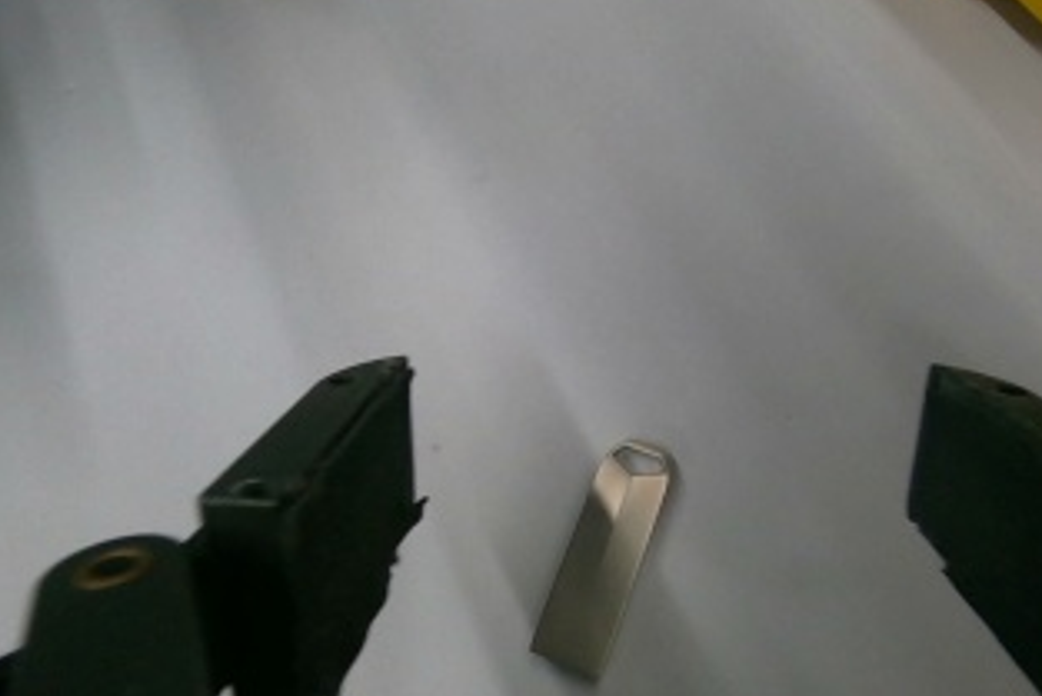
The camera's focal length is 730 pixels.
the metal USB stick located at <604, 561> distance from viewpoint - 11.9 cm
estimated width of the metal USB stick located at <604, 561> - 1.3 cm
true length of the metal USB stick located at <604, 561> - 3.9 cm
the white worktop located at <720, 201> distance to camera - 14.8 cm
